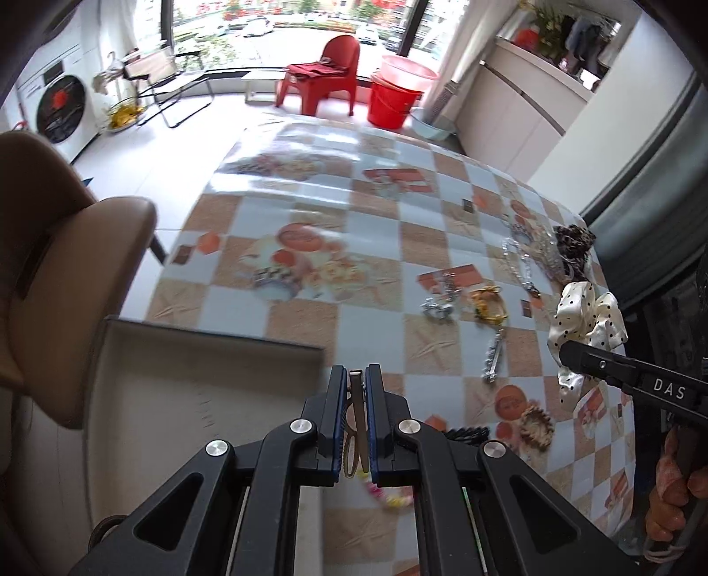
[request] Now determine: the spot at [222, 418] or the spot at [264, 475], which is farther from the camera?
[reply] the spot at [222, 418]
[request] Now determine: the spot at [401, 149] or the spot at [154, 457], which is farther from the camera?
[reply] the spot at [401, 149]
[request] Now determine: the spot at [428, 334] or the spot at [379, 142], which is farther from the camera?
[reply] the spot at [379, 142]
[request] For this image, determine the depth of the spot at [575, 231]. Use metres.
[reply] roughly 0.382m
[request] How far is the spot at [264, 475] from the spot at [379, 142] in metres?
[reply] roughly 0.466m
